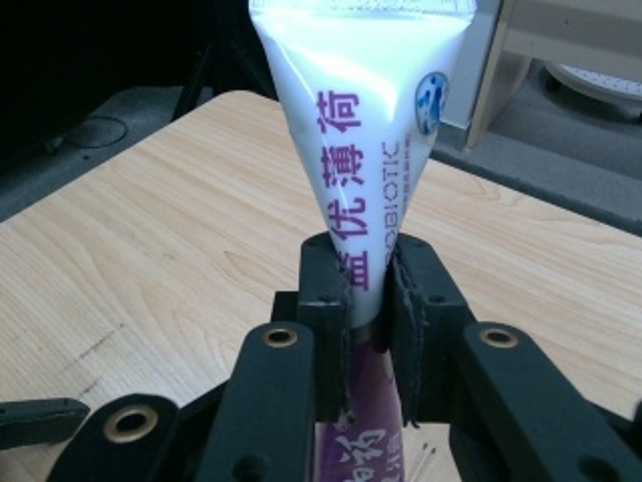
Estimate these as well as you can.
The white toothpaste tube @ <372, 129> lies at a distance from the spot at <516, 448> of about 54 millimeters.
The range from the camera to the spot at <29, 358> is 252 millimeters.
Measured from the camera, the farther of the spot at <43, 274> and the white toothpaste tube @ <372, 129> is the spot at <43, 274>.
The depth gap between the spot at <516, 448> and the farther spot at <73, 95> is 1272 millimeters.
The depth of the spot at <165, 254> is 305 millimeters.
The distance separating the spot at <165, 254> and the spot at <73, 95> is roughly 1288 millimeters.
